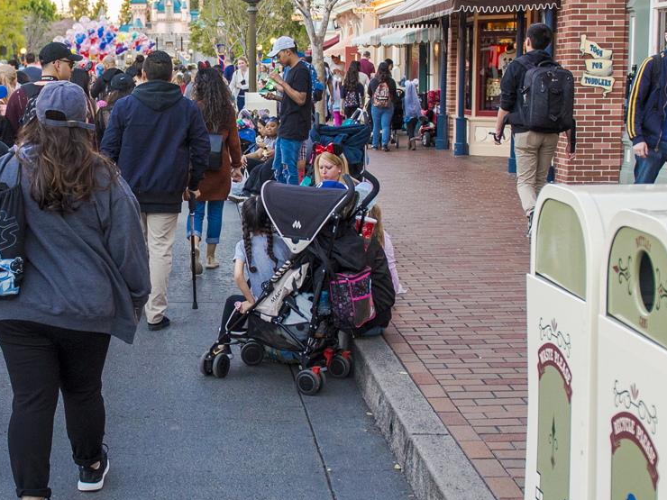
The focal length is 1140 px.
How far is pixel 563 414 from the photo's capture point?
3.50 m

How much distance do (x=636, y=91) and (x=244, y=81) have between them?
14915mm

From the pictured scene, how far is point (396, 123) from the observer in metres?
27.7

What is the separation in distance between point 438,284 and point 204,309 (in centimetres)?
180

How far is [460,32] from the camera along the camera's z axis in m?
25.1

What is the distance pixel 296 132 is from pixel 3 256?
7.92 meters

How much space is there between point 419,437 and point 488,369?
1309mm

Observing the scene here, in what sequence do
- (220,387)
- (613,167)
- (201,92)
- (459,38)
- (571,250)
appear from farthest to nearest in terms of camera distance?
(459,38) > (613,167) > (201,92) > (220,387) > (571,250)

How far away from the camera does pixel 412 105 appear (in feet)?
87.9

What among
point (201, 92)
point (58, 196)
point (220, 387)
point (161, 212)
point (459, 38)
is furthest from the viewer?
point (459, 38)

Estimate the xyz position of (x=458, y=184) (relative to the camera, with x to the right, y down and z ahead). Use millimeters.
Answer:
(1792, -973, 17069)

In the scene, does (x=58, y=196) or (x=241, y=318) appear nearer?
(x=58, y=196)

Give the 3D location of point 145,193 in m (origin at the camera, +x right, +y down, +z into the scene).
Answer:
(-1.28, -0.39, 7.68)

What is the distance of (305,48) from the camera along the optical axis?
3837cm

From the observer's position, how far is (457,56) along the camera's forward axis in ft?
85.2

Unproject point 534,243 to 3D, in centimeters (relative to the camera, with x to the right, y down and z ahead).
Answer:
(63, -2, 374)

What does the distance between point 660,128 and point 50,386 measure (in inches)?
271

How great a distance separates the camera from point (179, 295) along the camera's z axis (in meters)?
9.24

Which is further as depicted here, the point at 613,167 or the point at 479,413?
the point at 613,167

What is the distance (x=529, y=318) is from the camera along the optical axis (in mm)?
3684

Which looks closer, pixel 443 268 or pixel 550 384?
pixel 550 384

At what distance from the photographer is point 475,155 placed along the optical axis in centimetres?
2353

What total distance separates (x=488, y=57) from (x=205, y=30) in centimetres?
3472
